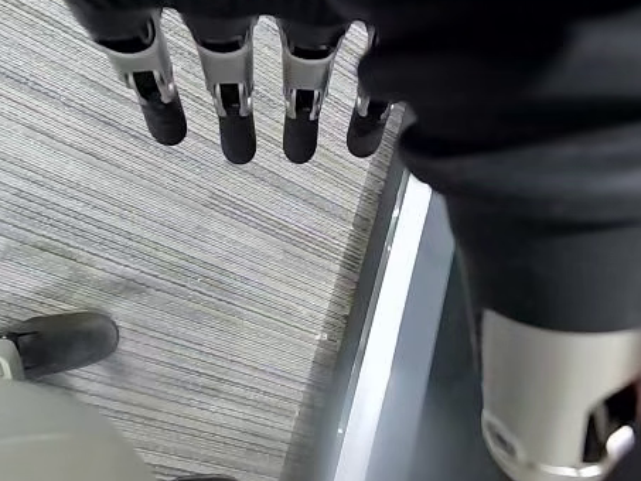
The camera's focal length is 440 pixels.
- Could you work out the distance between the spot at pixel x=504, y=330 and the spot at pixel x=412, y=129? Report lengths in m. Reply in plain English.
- Estimated: 0.033 meters.
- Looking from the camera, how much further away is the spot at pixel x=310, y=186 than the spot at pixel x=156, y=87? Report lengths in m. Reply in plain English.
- The gap is 0.444 meters.
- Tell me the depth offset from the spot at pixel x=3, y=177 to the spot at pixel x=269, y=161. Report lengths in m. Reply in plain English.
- 0.116 meters more distance.
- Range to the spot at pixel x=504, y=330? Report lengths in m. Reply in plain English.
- I'd estimate 0.068 meters.
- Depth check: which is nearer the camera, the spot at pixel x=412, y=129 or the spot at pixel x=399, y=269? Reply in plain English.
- The nearer one is the spot at pixel x=412, y=129.
